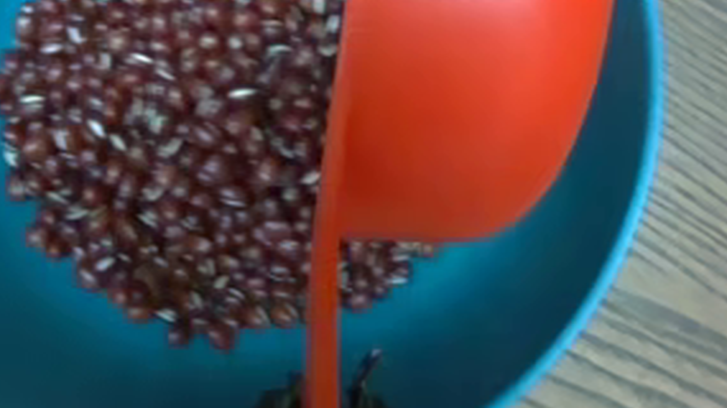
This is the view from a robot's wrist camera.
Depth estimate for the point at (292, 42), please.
about 0.204 metres
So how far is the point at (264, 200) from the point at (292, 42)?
about 0.040 metres
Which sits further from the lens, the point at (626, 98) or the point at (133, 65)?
the point at (133, 65)
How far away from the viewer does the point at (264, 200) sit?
about 0.205 metres
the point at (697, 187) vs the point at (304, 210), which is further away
the point at (697, 187)
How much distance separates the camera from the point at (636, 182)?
about 0.161 metres
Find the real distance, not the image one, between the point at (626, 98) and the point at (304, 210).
about 0.082 metres
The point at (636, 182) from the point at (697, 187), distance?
about 0.121 metres
